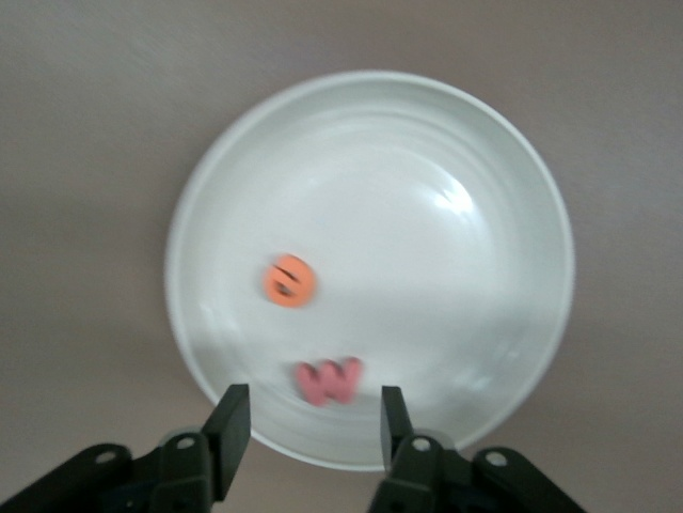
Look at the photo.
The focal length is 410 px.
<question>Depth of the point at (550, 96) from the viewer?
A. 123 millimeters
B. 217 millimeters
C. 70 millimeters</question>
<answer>B</answer>
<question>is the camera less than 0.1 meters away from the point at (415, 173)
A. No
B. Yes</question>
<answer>A</answer>
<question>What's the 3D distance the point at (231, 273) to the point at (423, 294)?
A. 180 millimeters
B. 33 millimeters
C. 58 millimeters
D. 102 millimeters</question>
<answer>D</answer>
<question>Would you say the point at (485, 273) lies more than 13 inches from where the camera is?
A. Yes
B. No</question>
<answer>B</answer>
